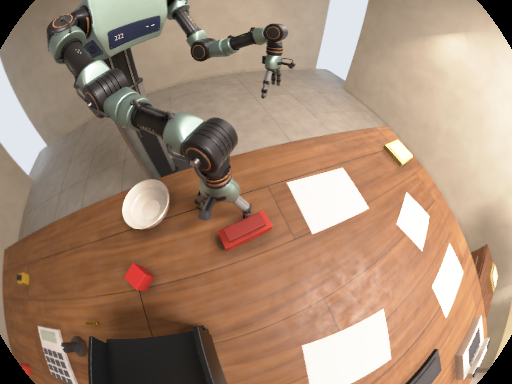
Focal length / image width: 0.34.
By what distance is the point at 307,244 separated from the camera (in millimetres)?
443

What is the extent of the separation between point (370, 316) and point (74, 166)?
10.422 feet

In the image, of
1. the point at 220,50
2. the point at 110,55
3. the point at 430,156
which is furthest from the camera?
the point at 430,156

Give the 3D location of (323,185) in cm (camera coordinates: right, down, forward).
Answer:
(22.0, -2.1, 54.7)

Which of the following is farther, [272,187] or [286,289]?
[272,187]

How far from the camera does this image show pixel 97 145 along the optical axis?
172.4cm

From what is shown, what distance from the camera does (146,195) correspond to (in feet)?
1.577

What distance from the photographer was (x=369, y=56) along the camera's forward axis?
6.316 ft

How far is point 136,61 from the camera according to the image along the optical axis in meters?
1.861

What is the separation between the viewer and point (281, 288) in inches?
14.95

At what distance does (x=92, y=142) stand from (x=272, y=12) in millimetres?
3662

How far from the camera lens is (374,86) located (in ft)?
7.089

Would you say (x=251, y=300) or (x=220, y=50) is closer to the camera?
(x=251, y=300)

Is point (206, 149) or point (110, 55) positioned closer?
point (206, 149)

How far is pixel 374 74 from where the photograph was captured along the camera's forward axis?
2.037m

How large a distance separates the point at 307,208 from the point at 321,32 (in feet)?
13.546

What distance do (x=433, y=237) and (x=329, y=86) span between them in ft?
10.957

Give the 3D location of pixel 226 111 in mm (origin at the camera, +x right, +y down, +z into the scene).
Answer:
(-373, -1019, 2057)

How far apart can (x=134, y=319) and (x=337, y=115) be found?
2810 mm

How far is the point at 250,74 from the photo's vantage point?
2832mm

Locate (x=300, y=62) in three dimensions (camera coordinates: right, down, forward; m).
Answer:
(0.969, -2.821, 3.043)

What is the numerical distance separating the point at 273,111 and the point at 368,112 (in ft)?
5.868

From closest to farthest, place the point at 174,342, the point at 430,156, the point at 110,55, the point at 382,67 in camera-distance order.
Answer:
the point at 174,342 → the point at 110,55 → the point at 430,156 → the point at 382,67
